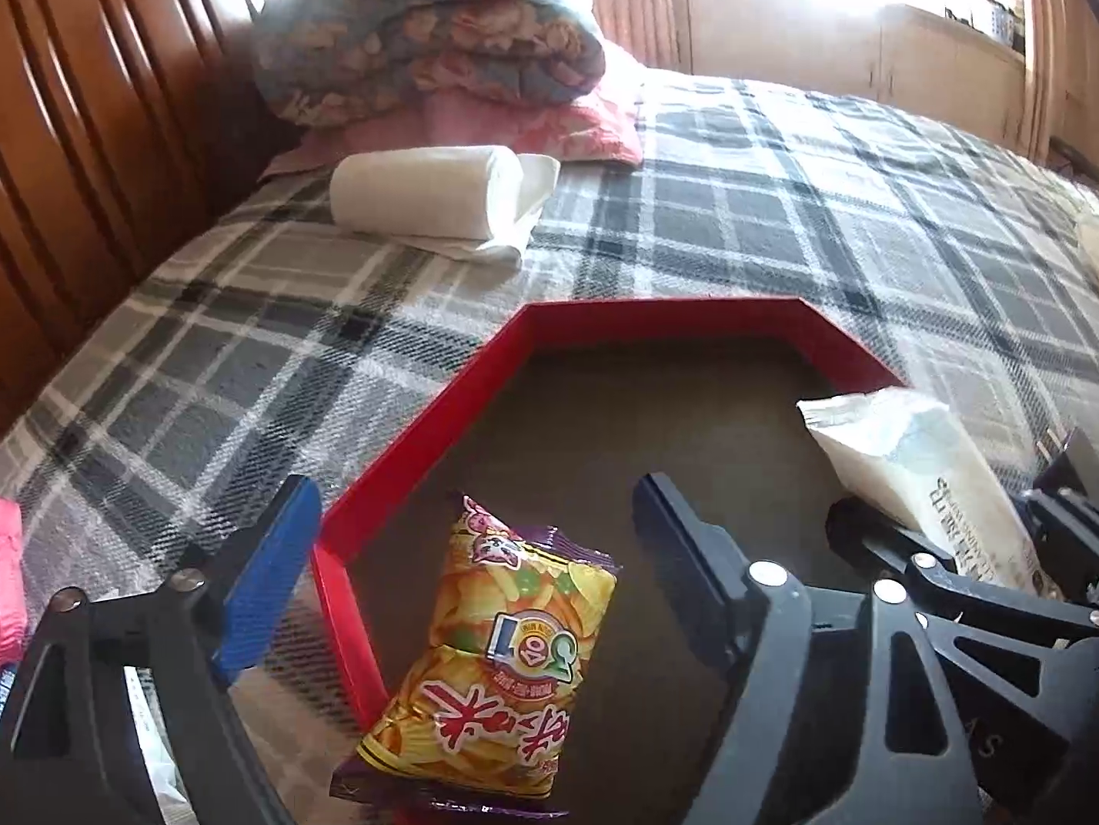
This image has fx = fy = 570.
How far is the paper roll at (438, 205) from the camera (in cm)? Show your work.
Actual size ≈ 6.9 cm
Edges: (429, 251), (451, 146)
Apparent size = √((451 - 429)² + (251 - 146)²) = 107 px
Depth = focal length × actual size / apparent size = 570 × 6.9 / 107 = 36.8 cm
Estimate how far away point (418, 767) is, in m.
0.119
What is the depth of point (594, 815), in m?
0.127
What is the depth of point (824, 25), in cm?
123.2
